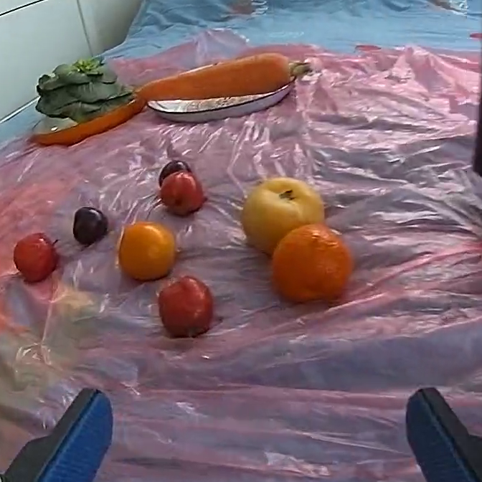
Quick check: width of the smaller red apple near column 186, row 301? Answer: 31 millimetres
